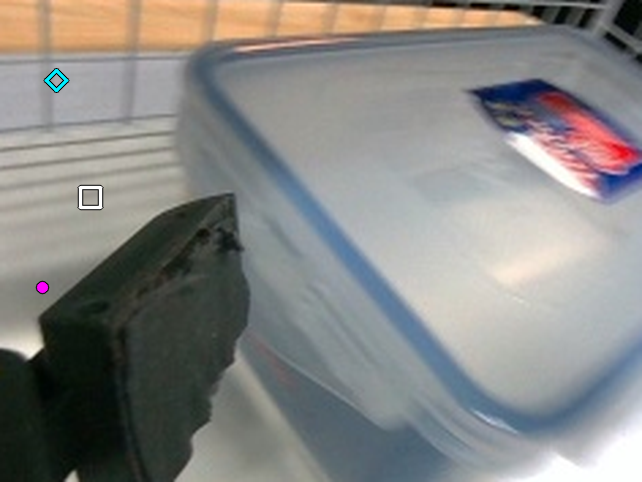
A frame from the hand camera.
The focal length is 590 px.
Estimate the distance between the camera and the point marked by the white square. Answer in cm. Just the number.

20.9

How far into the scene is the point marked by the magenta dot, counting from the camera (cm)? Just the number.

18.0

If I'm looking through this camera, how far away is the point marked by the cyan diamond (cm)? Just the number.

25.4

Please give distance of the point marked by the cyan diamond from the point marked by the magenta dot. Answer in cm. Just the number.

11.0

